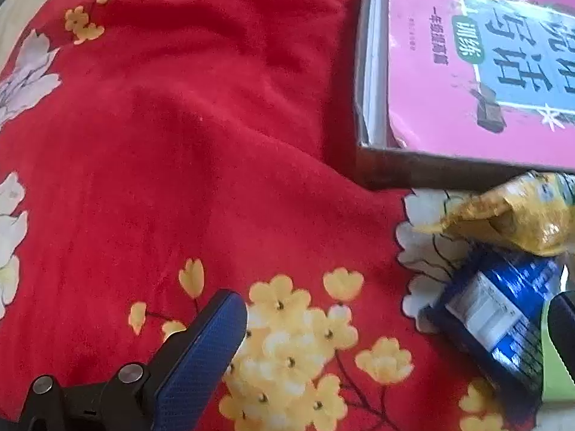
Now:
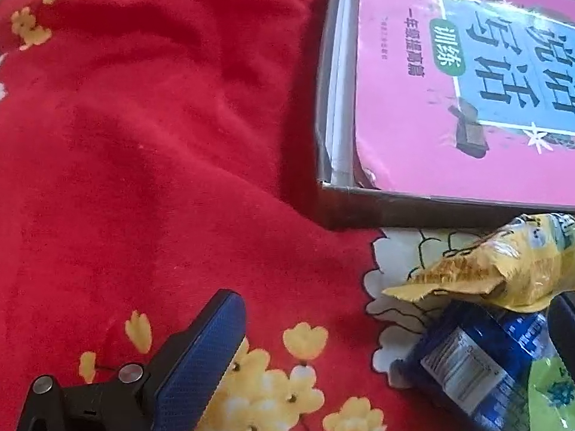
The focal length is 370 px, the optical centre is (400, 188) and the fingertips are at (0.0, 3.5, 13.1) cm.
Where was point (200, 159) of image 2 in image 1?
[249, 129]
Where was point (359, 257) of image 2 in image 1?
[392, 213]
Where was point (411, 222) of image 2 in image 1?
[437, 182]
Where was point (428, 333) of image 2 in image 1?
[452, 282]
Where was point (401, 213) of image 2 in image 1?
[428, 172]
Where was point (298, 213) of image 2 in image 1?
[338, 173]
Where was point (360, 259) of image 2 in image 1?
[392, 215]
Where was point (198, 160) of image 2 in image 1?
[247, 129]
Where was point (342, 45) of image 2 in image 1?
[375, 37]
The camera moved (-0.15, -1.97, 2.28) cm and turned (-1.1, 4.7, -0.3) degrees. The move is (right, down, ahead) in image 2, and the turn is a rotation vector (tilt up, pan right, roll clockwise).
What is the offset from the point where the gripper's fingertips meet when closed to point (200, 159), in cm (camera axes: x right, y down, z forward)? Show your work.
In image 1: (249, 129)
Lens distortion: large, but it has little effect on this depth
With the camera's turn undone = (249, 129) rotated by (1.1, -4.7, 0.3) degrees = (212, 118)
Disparity in y = 118 - 159 = -41 px
Pixels from centre = 118 - 188 = -70 px
Depth = (focal length × move down - pixels from centre × move ahead) / disparity = (370 × (-1.97) - (-70) × 2.28) / (-41) = (-728.9 - (-159.6)) / (-41) = -569.3 / (-41) = 13.9 cm
Right of the camera ≈ -8.4 cm
Down from the camera ≈ -1.2 cm
Offset = (right, down, depth) - fingertips = (-8.4, -1.2, 13.9) - (0.0, 3.5, 13.1) = (-8.4, -4.7, 0.8) cm
Between the fingers? no
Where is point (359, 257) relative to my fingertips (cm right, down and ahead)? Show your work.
In image 1: (392, 213)
Lens distortion: small
With the camera's turn undone = (392, 213) rotated by (1.1, -4.7, 0.3) degrees = (361, 206)
Disparity in y = 206 - 257 = -51 px
Pixels from centre = 206 - 188 = 18 px
Depth = (focal length × move down - pixels from centre × move ahead) / disparity = (370 × (-1.97) - 18 × 2.28) / (-51) = (-728.9 - 41.04) / (-51) = -769.94 / (-51) = 15.1 cm
Right of the camera = (x - centre x) × depth / focal length = (359 - 400) × 15.1 / 370 = -1.7 cm
Down from the camera = (y - centre y) × depth / focal length = (257 - 188) × 15.1 / 370 = 2.8 cm
Offset = (right, down, depth) - fingertips = (-1.7, 2.8, 15.1) - (0.0, 3.5, 13.1) = (-1.7, -0.7, 2.0) cm
Between the fingers? no
